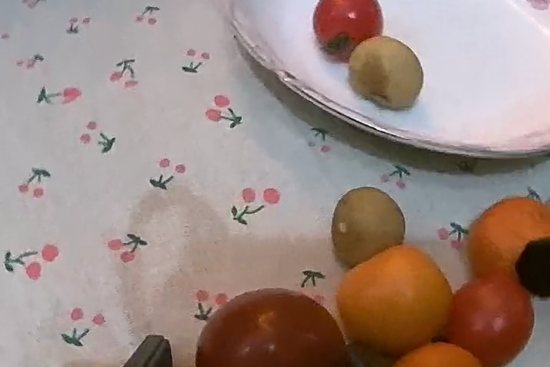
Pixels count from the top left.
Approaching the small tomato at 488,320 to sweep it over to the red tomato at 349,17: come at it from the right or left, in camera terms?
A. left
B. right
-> B
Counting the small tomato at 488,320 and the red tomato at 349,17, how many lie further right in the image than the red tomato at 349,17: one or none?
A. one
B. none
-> A
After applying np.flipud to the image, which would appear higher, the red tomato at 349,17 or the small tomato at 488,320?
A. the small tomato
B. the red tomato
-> A
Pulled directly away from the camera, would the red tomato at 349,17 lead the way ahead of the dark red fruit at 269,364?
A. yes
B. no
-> A
